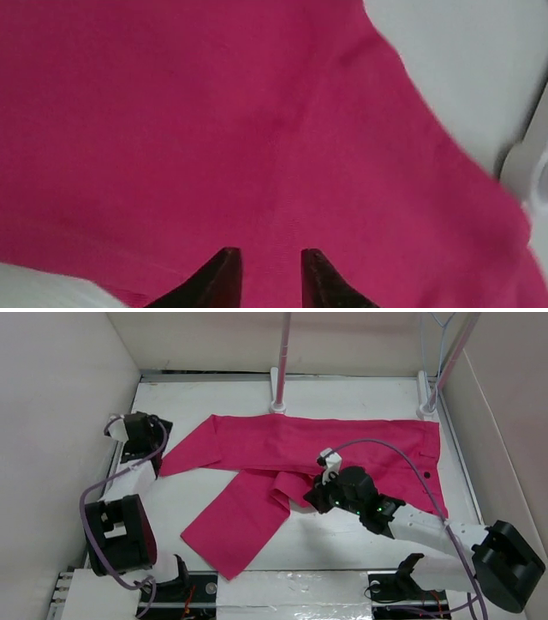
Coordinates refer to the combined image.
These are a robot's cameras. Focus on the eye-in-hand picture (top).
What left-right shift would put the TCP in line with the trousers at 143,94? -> left 5.7 cm
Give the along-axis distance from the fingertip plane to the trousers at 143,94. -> 8.3 cm
